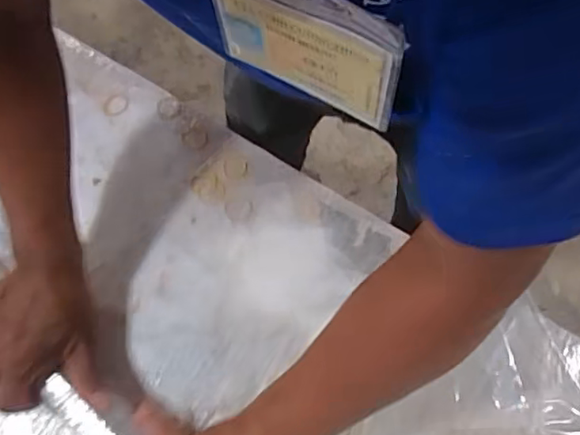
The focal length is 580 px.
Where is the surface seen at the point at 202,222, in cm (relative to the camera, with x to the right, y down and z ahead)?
(-9.1, 0.5, 61.8)

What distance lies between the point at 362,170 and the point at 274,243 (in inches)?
35.57

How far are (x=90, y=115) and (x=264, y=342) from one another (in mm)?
327

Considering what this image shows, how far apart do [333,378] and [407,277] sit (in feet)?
0.296

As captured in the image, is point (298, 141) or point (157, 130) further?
point (298, 141)

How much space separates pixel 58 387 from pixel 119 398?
0.054m

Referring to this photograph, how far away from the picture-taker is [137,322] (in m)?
0.584

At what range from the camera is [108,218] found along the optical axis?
0.631 meters

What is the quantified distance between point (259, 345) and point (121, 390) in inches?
5.18

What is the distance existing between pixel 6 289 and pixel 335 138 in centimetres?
106.2

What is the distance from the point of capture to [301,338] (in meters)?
0.567

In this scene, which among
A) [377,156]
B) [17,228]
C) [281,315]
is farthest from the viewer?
[377,156]

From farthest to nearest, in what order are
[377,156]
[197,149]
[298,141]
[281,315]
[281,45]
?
1. [377,156]
2. [298,141]
3. [197,149]
4. [281,315]
5. [281,45]

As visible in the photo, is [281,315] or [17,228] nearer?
[17,228]

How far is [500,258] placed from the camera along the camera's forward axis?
323mm

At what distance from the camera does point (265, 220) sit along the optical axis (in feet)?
2.036

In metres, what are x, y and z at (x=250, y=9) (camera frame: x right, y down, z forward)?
(-0.018, -0.096, 0.266)

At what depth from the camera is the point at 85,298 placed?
556mm

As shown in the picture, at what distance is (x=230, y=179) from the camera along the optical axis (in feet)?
2.109

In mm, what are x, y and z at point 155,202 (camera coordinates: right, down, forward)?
(-145, -16, 638)

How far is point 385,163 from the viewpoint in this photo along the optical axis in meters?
1.459

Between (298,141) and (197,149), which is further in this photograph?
(298,141)

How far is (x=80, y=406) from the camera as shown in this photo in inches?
21.23
